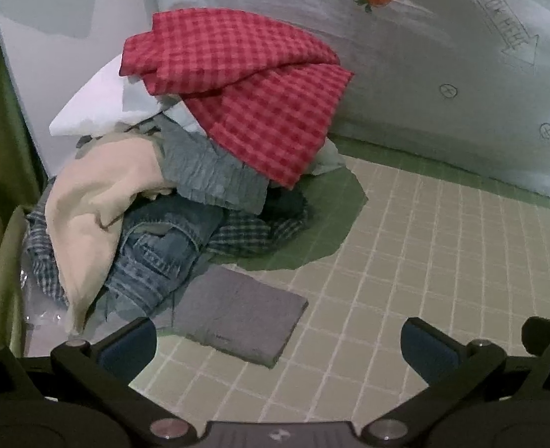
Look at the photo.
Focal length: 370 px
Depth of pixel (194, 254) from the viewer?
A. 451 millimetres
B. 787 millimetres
A

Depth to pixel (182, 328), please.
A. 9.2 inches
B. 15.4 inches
B

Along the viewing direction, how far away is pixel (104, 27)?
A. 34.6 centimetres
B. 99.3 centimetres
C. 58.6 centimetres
C

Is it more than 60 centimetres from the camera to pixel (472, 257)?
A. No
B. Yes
A

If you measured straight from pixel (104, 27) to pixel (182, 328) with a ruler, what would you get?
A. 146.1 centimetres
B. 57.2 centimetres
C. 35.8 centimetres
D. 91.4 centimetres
B

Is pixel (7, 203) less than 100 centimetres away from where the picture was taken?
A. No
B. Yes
B

